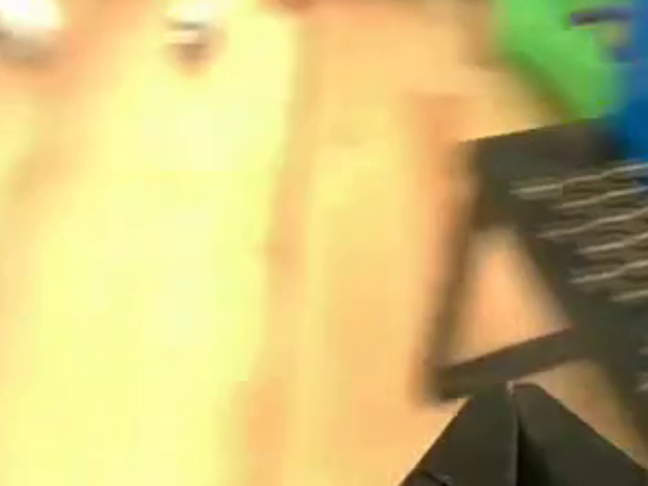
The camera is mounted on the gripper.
Query: need distance point (287, 290) to point (99, 77)
(in cm)
Result: 17.2 centimeters
Query: In three-dimensional space, how far apart are point (209, 259) and point (22, 93)? (in cm)
Result: 14.6 centimeters
Query: Length of the straight line joining point (307, 252) and point (487, 125)? (in cm)
Result: 14.1 centimeters
